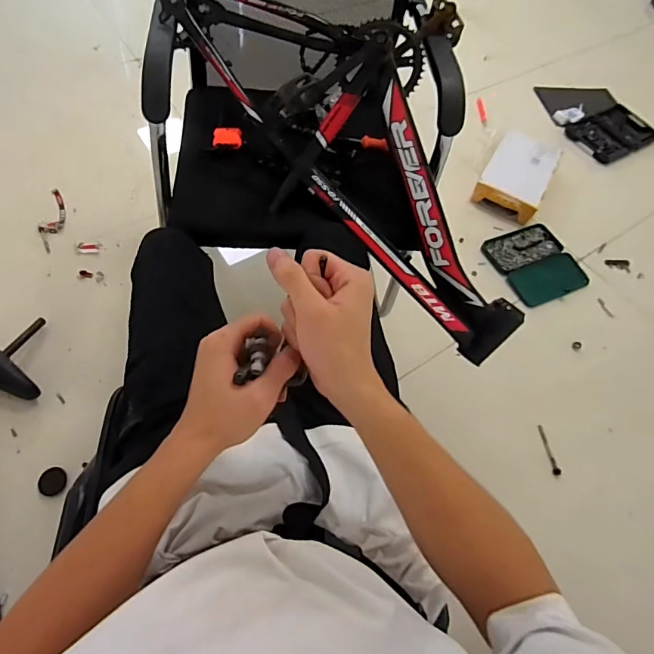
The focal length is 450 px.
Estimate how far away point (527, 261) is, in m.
1.360
